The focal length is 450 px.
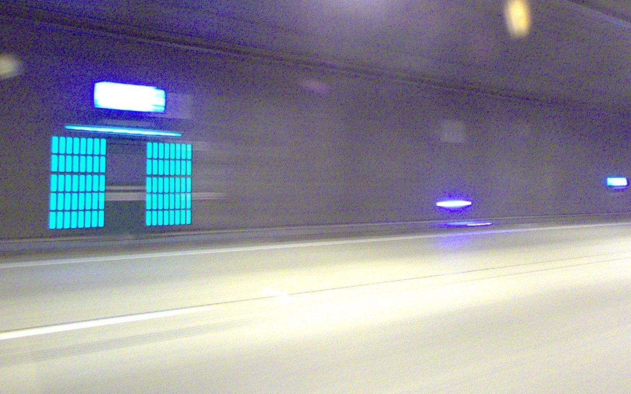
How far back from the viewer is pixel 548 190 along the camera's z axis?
1740cm

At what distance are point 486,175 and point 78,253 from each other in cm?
1277

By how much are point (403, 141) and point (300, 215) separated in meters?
4.13

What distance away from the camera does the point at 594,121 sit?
62.2ft

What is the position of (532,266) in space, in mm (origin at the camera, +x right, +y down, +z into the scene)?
(3647, 1116, 7735)

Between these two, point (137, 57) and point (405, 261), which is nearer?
point (405, 261)

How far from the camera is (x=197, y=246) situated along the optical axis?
874 cm

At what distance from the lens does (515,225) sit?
1371 cm

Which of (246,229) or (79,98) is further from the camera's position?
(246,229)

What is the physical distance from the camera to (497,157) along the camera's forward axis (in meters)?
15.9

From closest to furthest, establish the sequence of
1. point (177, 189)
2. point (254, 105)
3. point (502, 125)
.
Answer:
point (177, 189), point (254, 105), point (502, 125)

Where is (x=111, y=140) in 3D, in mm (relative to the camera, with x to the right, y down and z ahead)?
(-4345, -1158, 9442)

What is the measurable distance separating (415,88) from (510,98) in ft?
15.3

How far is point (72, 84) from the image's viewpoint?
889 cm

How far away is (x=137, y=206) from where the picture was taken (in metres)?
9.76

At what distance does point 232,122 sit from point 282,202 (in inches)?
91.7

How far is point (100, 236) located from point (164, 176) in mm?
1782

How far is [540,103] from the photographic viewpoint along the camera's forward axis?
17.1 m

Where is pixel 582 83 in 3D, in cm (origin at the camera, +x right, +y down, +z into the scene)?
(972, -398, 1646)

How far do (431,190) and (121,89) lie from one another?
370 inches

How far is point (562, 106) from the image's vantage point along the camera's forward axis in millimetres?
17993

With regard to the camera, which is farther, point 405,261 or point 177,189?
point 177,189

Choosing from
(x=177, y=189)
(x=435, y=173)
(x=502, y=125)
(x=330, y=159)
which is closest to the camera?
(x=177, y=189)
